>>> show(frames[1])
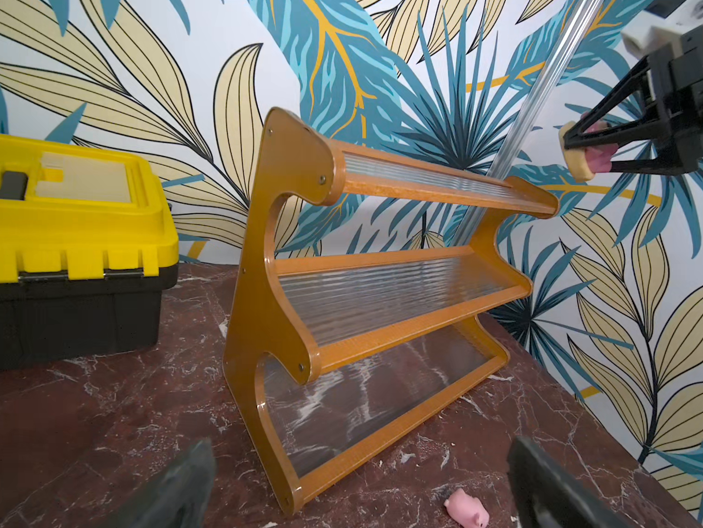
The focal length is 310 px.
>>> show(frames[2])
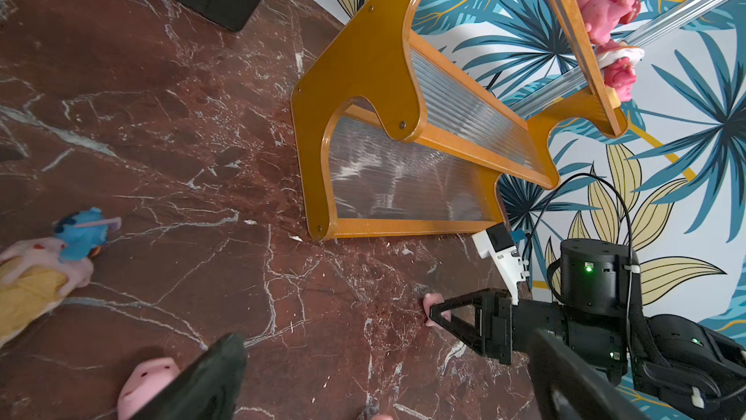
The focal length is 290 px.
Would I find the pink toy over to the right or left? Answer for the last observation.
left
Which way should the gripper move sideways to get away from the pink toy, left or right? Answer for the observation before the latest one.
left
